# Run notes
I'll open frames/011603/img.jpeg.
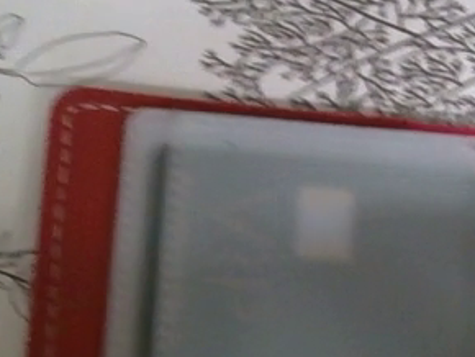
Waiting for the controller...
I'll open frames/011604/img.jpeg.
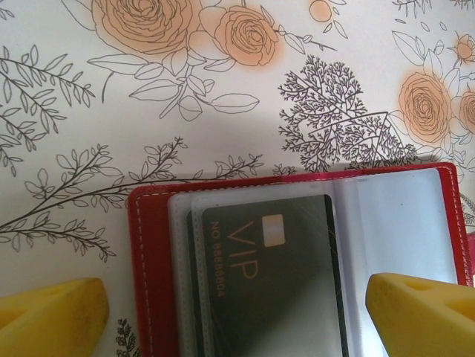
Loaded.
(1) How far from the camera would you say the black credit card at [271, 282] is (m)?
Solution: 0.104
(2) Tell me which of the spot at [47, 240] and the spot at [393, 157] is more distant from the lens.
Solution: spot at [393, 157]
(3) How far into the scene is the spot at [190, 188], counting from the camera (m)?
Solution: 0.105
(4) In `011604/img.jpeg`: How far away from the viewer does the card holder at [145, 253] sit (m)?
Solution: 0.096
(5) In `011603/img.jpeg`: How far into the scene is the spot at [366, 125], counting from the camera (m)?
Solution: 0.111
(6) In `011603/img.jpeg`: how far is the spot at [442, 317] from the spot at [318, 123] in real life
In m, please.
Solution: 0.039
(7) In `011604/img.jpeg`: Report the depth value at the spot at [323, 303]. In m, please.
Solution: 0.112
